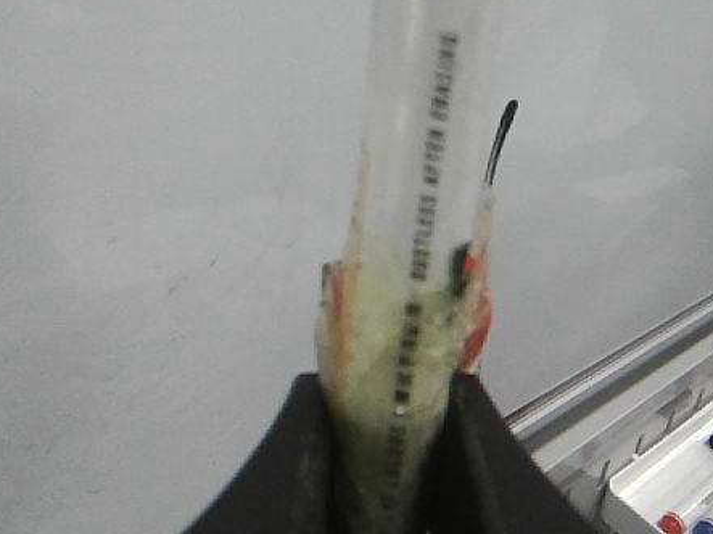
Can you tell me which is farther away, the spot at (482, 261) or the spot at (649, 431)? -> the spot at (649, 431)
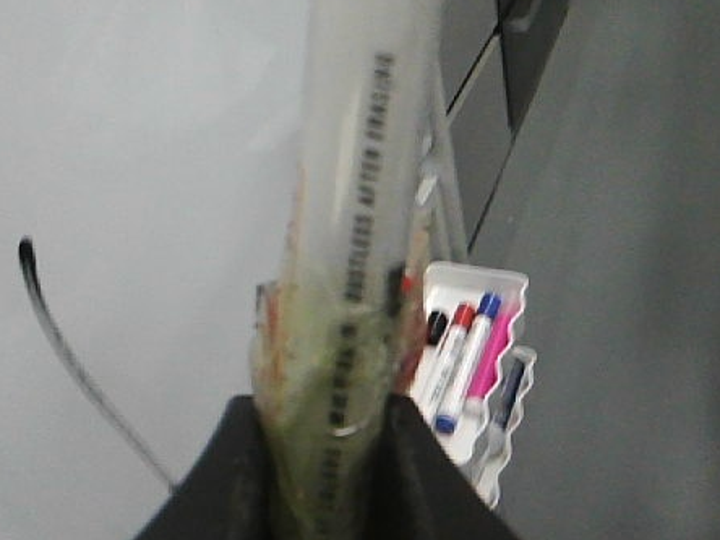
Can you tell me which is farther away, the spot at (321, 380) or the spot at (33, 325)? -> the spot at (33, 325)
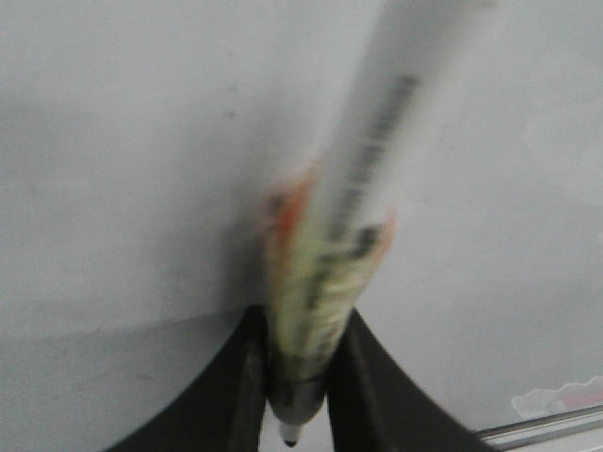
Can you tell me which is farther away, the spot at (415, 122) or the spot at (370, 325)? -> the spot at (370, 325)
